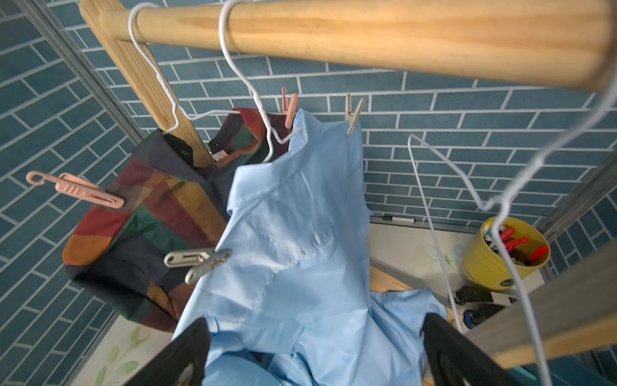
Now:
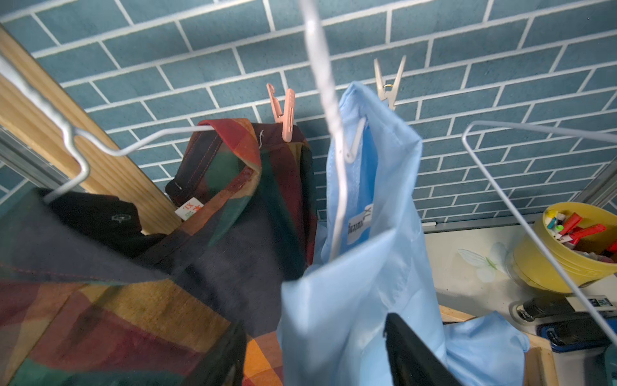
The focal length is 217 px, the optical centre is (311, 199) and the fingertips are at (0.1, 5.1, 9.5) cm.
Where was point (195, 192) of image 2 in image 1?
[225, 147]
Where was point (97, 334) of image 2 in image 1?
[168, 205]
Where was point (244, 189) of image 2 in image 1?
[250, 150]
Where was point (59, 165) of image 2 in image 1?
[156, 119]
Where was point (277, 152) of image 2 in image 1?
[278, 134]
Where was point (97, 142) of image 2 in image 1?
[183, 112]
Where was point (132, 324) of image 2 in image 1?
[183, 207]
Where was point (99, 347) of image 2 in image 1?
[168, 211]
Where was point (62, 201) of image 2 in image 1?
[167, 136]
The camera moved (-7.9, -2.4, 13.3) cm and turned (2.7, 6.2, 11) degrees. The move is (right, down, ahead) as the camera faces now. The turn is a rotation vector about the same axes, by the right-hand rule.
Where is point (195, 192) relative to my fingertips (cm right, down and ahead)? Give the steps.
Same point in image 1: (225, 147)
Lens distortion: small, but non-square pixels can throw off triangulation
Depth by eye ≈ 21.6 cm
Right of the camera = (x − centre x) × depth ÷ focal length = (195 − 311) × 21.6 ÷ 217 = -11.5 cm
Down from the camera = (y − centre y) × depth ÷ focal length = (192 − 199) × 21.6 ÷ 217 = -0.7 cm
Offset = (right, down, depth) − fingertips = (-11.5, -0.7, 21.6) − (0.1, 5.1, 9.5) = (-11.6, -5.8, 12.1) cm
Between the fingers? no
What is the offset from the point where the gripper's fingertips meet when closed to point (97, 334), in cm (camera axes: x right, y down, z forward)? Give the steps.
Same point in image 1: (168, 205)
Lens distortion: small
Corrected for the turn = (168, 205) rotated by (-2.7, -6.2, -11) degrees = (136, 248)
Disparity in y = 248 − 334 = -86 px
Pixels from centre = 248 − 199 = 49 px
Depth = (focal length × move down − pixels from centre × move ahead) ÷ disparity = (217 × (-2.4) − 49 × 13.3) ÷ (-86) = (-520.8 − 651.7) ÷ (-86) = -1172.5 ÷ (-86) = 13.6 cm
Right of the camera ≈ -13.5 cm
Down from the camera ≈ 7.9 cm
Offset = (right, down, depth) − fingertips = (-13.5, 7.9, 13.6) − (0.1, 5.1, 9.5) = (-13.6, 2.8, 4.1) cm
Between the fingers? no
